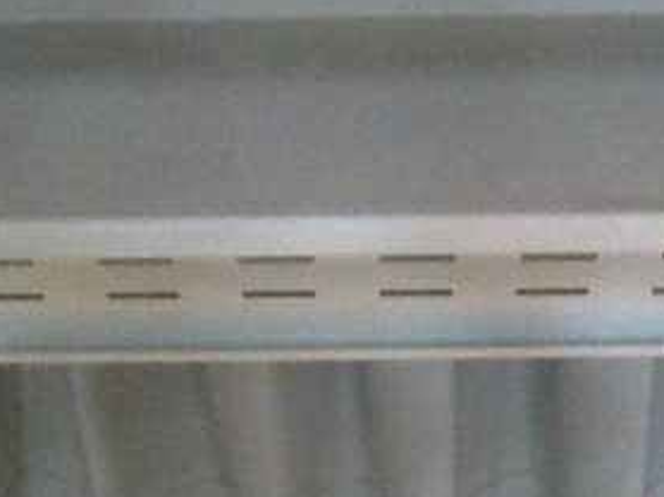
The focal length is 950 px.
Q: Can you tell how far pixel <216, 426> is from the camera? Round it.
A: 76 cm.
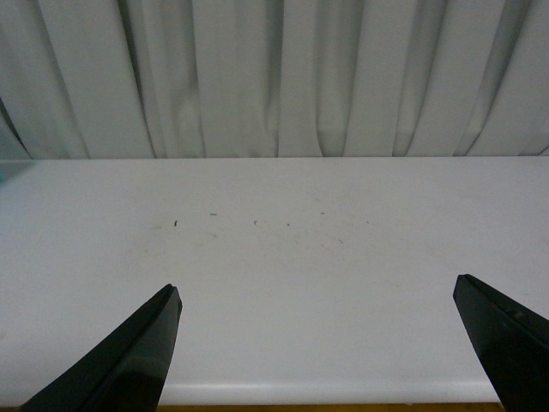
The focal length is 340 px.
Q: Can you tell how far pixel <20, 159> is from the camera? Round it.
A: 72 cm.
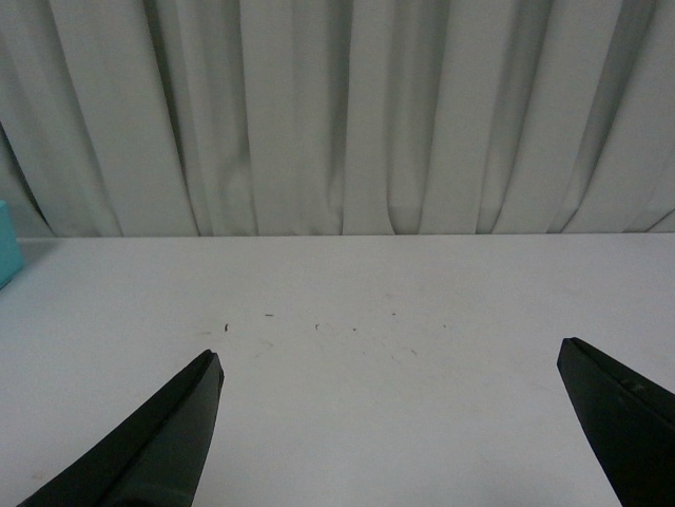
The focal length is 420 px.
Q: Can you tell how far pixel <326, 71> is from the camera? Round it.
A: 53 cm.
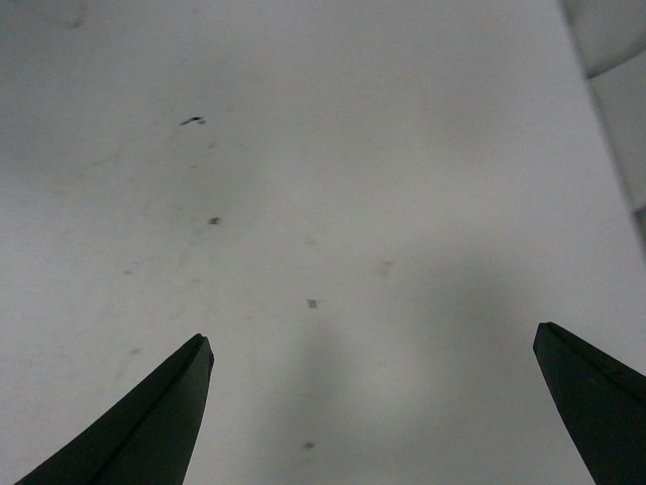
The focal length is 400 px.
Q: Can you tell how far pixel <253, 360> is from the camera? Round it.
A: 19 cm.
